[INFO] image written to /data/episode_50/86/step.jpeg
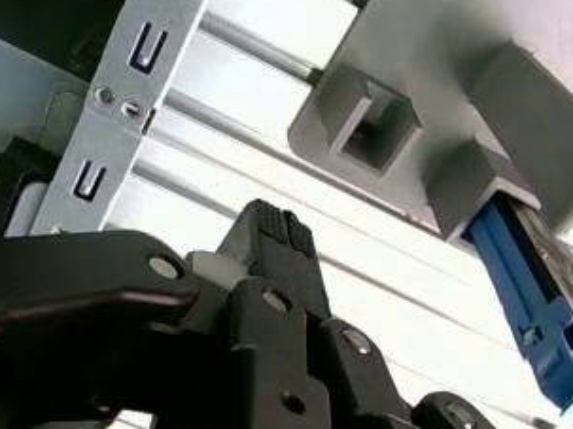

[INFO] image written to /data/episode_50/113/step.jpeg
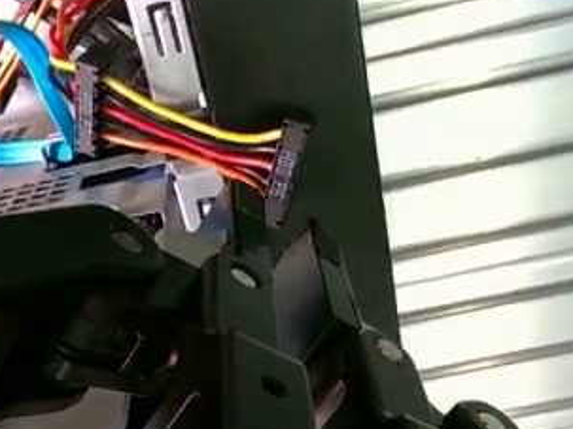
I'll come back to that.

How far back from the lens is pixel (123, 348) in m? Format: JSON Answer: {"result_m": 0.109}
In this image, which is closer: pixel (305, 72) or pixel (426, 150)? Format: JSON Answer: {"result": "pixel (305, 72)"}
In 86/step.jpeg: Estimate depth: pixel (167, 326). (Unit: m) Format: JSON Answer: {"result_m": 0.108}
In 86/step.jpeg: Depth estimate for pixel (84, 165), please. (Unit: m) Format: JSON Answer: {"result_m": 0.189}
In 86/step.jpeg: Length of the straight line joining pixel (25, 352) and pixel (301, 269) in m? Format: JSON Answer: {"result_m": 0.064}
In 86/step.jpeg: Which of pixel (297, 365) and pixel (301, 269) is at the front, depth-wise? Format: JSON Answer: {"result": "pixel (297, 365)"}
